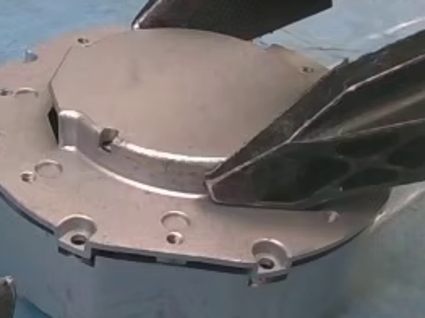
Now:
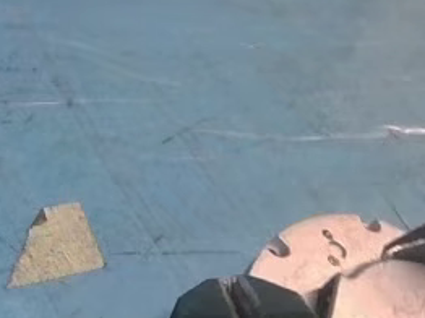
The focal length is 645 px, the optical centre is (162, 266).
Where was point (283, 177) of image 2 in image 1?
hidden
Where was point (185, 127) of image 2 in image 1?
out of view
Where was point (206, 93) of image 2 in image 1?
[17, 23]
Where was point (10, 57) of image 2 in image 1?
out of view
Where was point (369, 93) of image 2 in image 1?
out of view
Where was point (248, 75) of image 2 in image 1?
[63, 0]
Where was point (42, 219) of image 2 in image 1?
out of view
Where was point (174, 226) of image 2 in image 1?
out of view
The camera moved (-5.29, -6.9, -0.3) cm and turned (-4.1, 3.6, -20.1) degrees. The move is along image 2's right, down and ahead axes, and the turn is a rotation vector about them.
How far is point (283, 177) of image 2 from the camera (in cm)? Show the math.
Same point in image 1: hidden, so can't triangulate
Depth by eye ≈ 24.4 cm
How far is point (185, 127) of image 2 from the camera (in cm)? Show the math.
Same point in image 1: out of view, so can't triangulate
Depth by eye ≈ 24.0 cm
